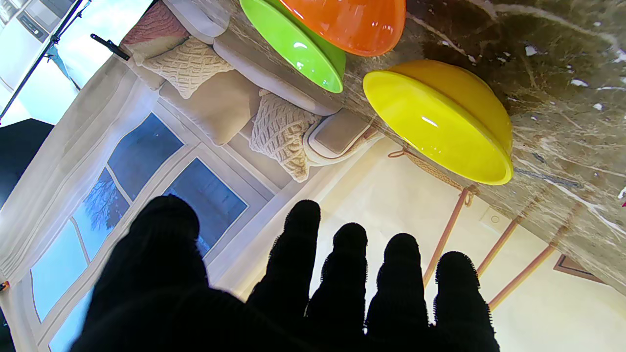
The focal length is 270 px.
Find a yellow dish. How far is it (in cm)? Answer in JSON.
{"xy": [427, 118], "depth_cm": 27.0}
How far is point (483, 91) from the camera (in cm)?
18.5
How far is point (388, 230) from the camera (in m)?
0.52
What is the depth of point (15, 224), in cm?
79.8
